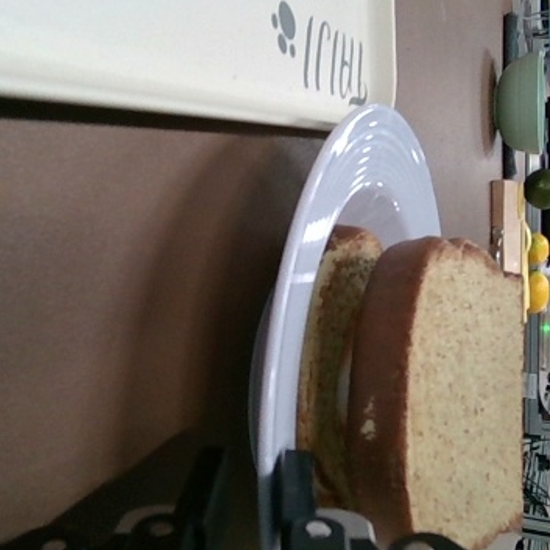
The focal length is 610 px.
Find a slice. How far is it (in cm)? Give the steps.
Position in the image: (352, 253)
Edges: (317, 493), (351, 226)
Size in the image = sqrt((351 - 317)^2 + (493 - 226)^2) = 269 px
Actual size: about 9.5 cm
Depth = focal length * actual size / size in the image = 610 * 9.5 / 269 = 21.5 cm
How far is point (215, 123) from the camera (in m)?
0.18
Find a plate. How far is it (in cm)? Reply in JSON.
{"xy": [370, 176], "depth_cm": 22.7}
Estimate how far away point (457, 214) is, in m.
0.56
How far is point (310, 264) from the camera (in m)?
0.17
